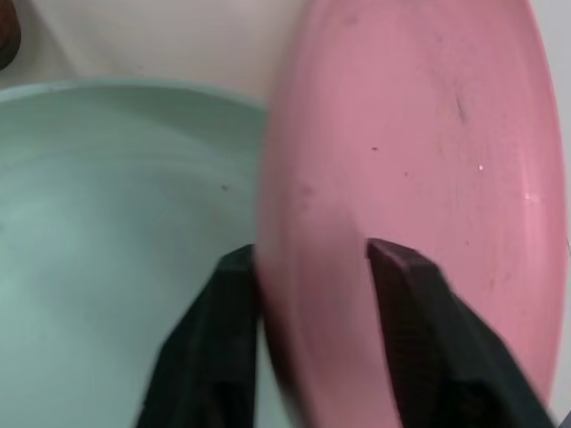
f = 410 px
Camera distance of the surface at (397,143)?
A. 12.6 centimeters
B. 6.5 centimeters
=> A
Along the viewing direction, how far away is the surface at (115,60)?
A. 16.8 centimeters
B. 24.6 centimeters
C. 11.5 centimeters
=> C
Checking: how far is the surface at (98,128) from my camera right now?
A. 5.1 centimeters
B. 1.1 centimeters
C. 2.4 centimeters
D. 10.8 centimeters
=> D
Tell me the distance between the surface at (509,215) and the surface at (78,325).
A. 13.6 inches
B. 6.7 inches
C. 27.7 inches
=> B
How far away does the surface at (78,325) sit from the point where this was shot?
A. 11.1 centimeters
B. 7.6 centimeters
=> A
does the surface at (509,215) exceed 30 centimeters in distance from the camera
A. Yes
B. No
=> B
